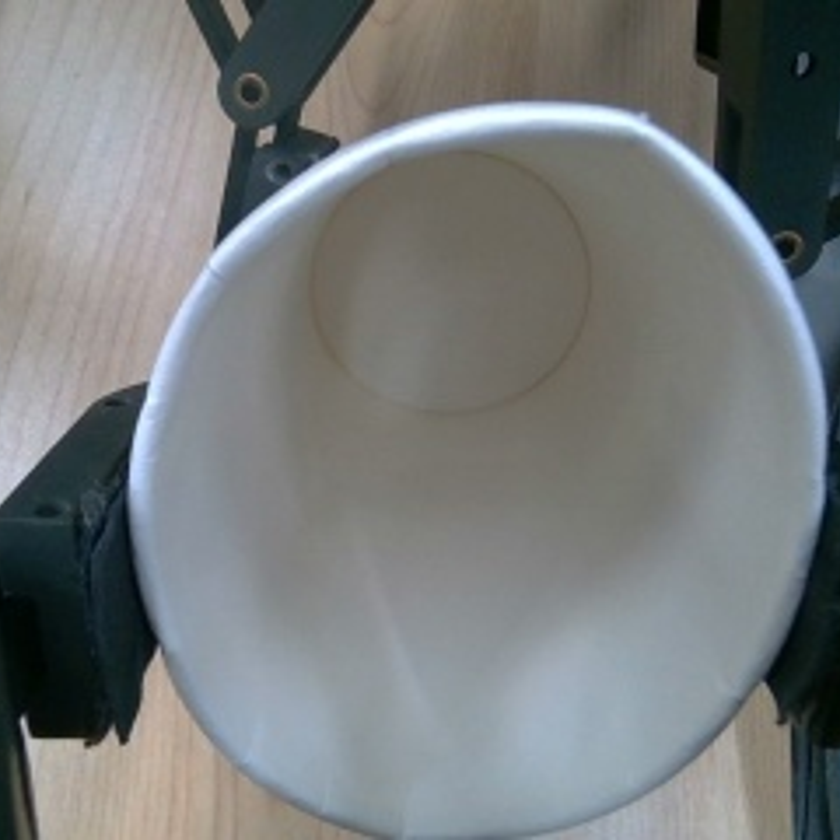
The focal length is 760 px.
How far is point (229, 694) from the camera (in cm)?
7.9
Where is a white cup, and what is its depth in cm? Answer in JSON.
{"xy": [477, 481], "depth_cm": 11.4}
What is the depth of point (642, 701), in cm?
8.1
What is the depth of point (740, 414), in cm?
7.6
